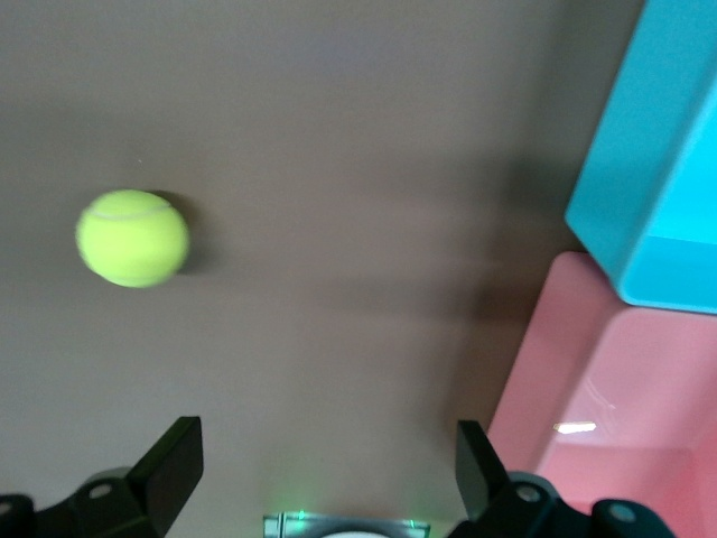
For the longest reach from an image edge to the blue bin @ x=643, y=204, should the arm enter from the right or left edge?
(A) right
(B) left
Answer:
B
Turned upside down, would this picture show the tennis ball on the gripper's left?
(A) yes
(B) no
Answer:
B
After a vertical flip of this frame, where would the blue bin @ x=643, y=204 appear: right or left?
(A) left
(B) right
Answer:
B
